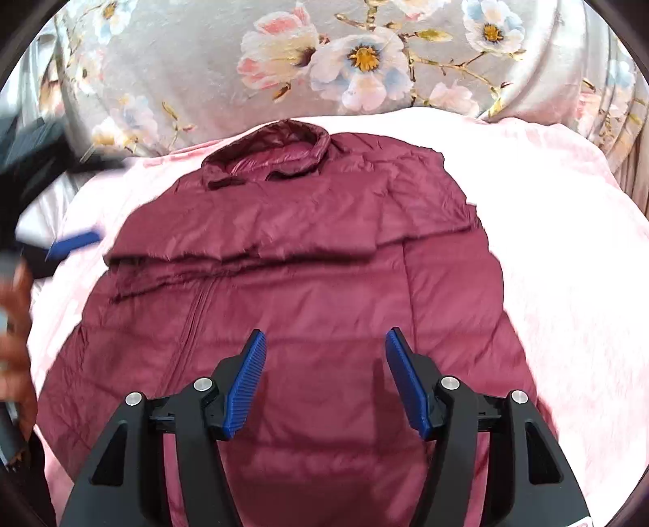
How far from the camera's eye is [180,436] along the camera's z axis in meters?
0.05

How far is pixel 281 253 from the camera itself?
216 mm

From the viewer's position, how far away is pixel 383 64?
37.2cm

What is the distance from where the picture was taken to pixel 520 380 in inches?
4.25

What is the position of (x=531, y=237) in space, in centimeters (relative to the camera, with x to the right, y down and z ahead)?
(21.6, -3.6, 19.7)

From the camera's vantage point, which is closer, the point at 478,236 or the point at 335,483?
the point at 335,483

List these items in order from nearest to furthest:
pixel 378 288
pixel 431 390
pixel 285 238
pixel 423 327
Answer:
pixel 431 390 < pixel 423 327 < pixel 378 288 < pixel 285 238

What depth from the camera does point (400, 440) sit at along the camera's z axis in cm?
10.5

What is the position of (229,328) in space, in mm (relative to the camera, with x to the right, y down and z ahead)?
(-73, 43, 178)

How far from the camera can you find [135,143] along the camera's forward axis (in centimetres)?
49.7

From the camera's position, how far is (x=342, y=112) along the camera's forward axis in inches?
19.29

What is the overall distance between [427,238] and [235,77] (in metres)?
0.50

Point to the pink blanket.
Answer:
[568, 264]

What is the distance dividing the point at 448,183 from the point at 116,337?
15.22 inches

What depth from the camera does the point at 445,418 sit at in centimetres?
6.1

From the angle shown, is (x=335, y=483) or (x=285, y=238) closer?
(x=335, y=483)

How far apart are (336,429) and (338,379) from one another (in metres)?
0.03

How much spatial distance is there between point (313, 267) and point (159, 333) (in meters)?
0.15
